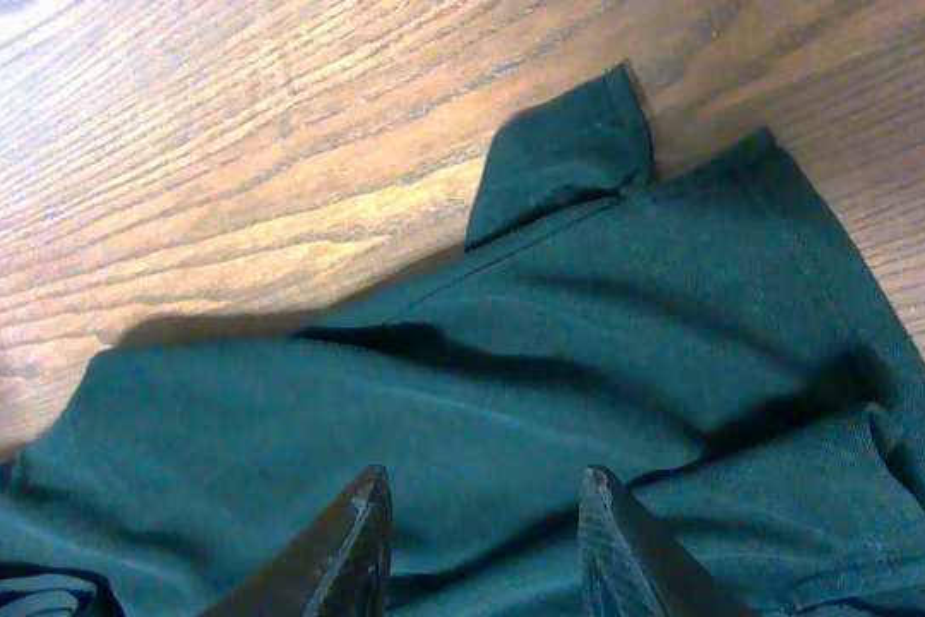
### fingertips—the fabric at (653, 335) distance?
134 mm

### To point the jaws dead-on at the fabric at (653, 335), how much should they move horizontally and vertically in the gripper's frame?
right 63 mm, down 26 mm

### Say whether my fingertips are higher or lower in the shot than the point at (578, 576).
higher

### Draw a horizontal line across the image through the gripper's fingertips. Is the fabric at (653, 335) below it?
no

